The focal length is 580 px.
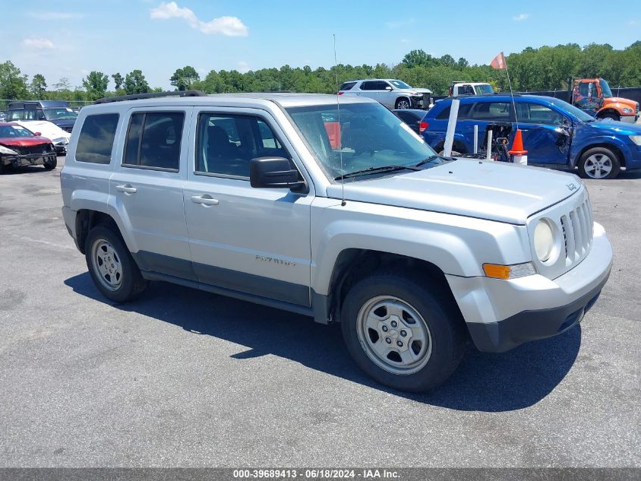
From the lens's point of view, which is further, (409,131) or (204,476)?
(409,131)

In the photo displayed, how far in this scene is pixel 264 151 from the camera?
14.5 ft

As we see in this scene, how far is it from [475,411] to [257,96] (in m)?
2.98

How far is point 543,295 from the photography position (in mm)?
3362

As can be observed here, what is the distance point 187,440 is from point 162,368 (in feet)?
3.43

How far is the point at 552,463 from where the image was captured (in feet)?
10.2

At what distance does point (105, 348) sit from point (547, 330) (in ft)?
11.2

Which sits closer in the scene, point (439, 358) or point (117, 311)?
point (439, 358)

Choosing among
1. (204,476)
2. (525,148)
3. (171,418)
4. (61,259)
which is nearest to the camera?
(204,476)

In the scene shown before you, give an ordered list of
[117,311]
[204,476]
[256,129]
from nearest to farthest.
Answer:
[204,476], [256,129], [117,311]

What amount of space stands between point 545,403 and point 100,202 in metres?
4.14

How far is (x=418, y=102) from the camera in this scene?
91.4ft

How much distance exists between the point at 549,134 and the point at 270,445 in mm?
10478

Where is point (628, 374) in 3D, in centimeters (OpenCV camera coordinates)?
(211, 92, 399)

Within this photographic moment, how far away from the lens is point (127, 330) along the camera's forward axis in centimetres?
514

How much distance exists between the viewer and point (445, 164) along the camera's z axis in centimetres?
480

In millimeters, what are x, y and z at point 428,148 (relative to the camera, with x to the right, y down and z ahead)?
(952, -809, 5122)

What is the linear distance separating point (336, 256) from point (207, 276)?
142 centimetres

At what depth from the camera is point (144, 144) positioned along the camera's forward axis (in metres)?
5.19

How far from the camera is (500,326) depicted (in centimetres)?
342

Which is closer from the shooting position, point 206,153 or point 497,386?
point 497,386

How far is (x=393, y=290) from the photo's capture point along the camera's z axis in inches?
147

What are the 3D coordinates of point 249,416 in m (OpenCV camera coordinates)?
(-0.45, 1.11, 3.69)
